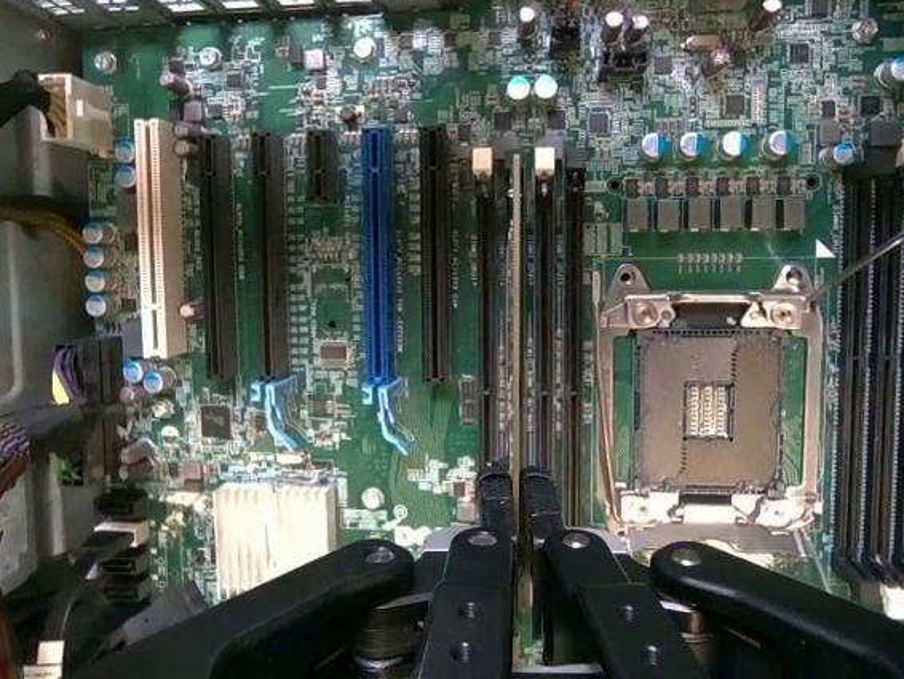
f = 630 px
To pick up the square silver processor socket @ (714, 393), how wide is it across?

Probably around 7.6 cm.

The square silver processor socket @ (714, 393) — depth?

22.1 cm from the camera.

